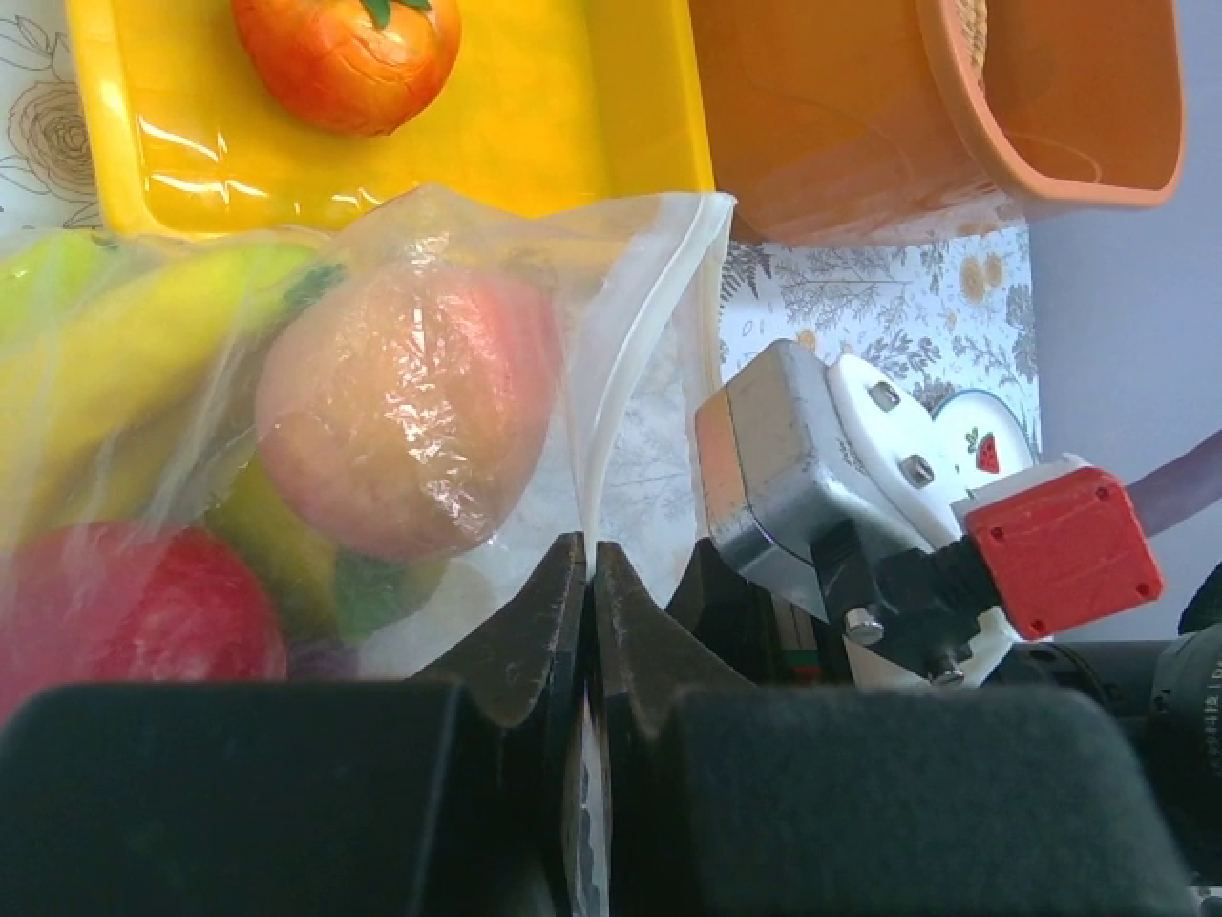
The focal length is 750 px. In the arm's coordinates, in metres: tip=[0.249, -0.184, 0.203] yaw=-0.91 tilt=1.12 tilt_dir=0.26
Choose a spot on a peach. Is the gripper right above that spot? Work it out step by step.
Peach: pixel (411, 402)
Where the gripper would land: (589, 556)
Offset right in the image ≈ -0.021 m
Offset up in the image ≈ 0.034 m
Image right, in the arm's axes = (cos(yaw), sin(yaw)) = (cos(-0.91), sin(-0.91)) = (0.614, -0.790)
Image up, in the arm's axes = (-sin(yaw), cos(yaw)) = (0.790, 0.614)
Move = offset right * image right + offset up * image up = -0.021 * (0.614, -0.790) + 0.034 * (0.790, 0.614) = (0.014, 0.037) m
Target = tip + move = (0.249, -0.184) + (0.014, 0.037) = (0.263, -0.147) m
Distance to move = sqrt(0.014^2 + 0.037^2) = 0.040 m
Lined up (within 0.02 m)? 0.040 >= 0.02, so no
